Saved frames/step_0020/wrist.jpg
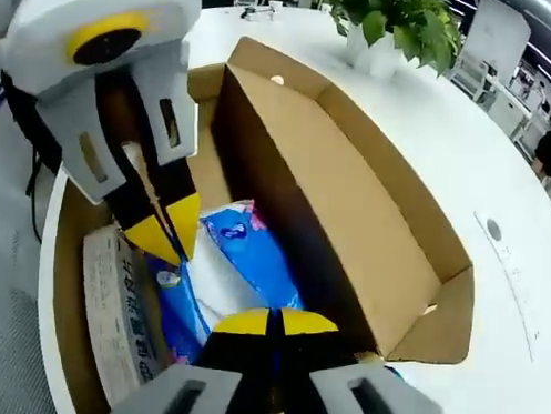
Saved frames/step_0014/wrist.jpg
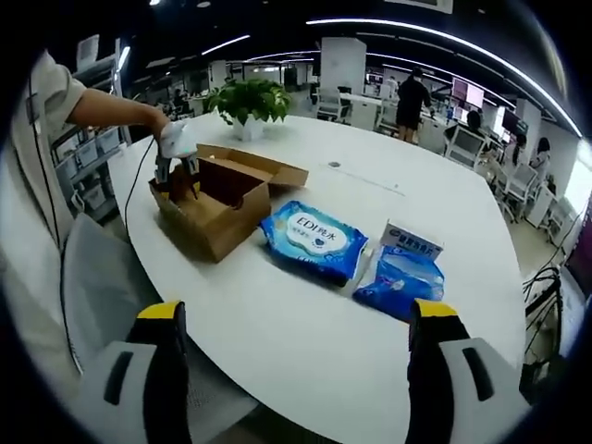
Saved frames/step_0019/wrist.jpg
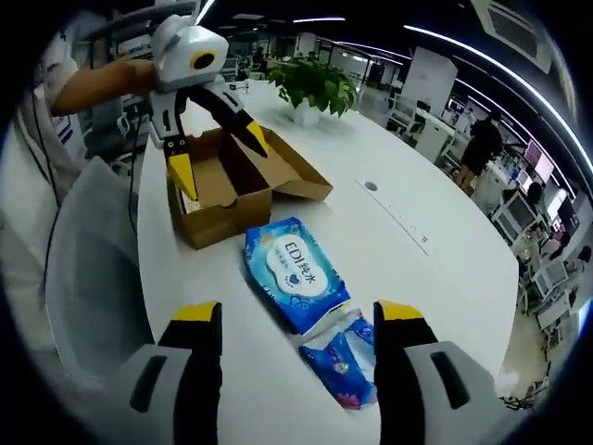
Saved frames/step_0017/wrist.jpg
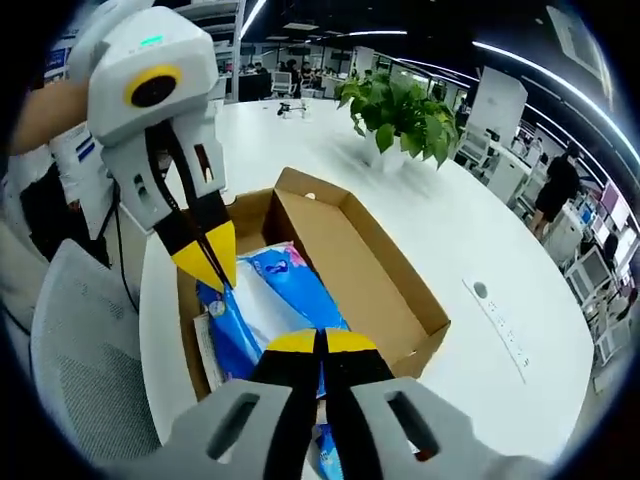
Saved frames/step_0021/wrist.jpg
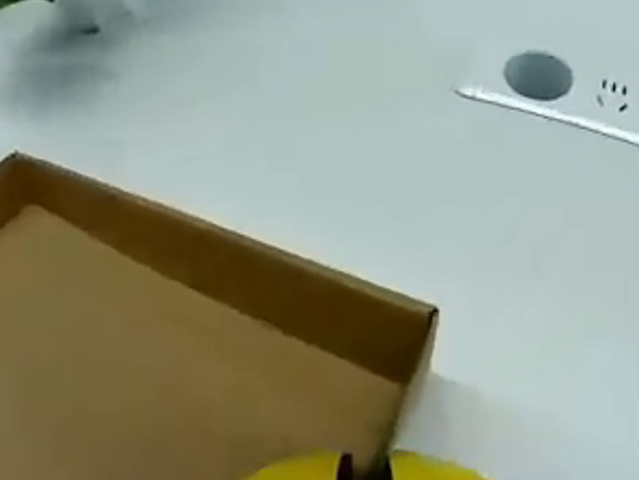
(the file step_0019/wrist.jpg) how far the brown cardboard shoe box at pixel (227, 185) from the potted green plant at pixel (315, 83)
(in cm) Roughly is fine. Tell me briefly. Approximately 51 cm.
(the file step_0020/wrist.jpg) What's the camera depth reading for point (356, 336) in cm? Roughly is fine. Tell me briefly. Depth: 10 cm.
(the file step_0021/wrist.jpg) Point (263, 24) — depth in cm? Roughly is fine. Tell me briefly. 33 cm, roughly.
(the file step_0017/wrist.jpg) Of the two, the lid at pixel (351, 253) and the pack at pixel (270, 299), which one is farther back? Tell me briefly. Farther: the lid
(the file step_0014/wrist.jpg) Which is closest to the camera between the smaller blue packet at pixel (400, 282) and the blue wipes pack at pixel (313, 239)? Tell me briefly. It's the smaller blue packet.
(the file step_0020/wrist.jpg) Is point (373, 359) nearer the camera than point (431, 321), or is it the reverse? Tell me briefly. The nearer one is point (373, 359).
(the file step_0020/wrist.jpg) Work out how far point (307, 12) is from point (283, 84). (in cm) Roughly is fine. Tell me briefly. It comes to 132 cm.
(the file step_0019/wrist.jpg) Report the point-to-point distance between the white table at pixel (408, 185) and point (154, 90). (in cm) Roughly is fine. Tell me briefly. Somewhere around 70 cm.
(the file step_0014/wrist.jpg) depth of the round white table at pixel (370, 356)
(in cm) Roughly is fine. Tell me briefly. It's about 20 cm away.
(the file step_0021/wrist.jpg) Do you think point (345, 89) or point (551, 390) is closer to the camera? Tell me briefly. It's point (551, 390).
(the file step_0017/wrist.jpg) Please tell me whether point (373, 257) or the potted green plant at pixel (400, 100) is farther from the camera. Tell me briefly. The potted green plant at pixel (400, 100).
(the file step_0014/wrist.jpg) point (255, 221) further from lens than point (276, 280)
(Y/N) Y.
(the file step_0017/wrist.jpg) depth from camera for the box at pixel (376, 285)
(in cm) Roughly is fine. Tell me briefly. 28 cm or so.
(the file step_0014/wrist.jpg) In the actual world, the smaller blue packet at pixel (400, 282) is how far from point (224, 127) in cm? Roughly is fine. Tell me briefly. ~123 cm
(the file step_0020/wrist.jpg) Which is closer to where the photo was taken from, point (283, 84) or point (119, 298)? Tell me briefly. Point (119, 298) is closest.
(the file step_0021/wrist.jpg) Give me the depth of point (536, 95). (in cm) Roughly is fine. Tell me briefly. About 22 cm.
